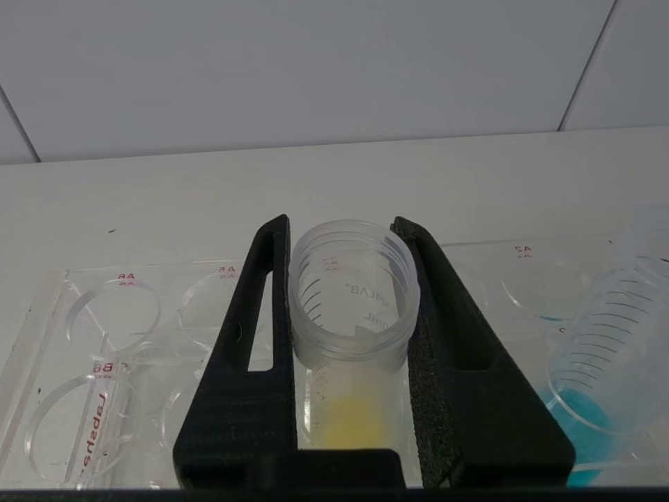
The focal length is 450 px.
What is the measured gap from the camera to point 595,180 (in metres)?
0.32

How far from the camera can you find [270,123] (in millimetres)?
324

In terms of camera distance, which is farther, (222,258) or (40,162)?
(40,162)

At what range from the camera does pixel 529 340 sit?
23.1 cm

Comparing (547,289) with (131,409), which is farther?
(547,289)

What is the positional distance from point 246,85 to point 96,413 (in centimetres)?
21.9

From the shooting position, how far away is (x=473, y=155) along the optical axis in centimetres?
33.6

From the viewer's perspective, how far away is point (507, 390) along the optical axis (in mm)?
75

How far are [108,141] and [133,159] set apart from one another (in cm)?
2.1

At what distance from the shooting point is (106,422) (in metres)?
0.20

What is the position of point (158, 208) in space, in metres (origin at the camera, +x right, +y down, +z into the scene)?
(-0.117, -0.028, 0.291)

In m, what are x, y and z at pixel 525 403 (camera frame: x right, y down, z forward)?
(0.030, 0.024, 0.072)

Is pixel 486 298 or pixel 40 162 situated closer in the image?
pixel 486 298

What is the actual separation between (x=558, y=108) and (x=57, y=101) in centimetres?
36.0

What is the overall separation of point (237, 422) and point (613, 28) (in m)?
0.36

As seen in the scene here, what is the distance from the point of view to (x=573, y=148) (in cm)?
34.5

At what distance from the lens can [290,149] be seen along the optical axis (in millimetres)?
338
